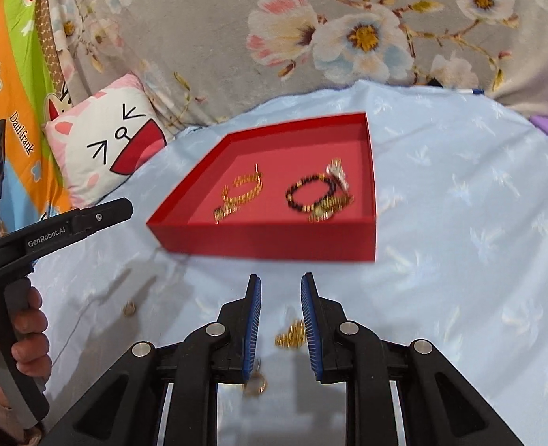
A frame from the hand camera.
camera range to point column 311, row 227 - 18.3 centimeters
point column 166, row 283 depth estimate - 24.5 centimeters
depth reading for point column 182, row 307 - 21.5 centimeters
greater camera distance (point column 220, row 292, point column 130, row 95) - point column 130, row 95
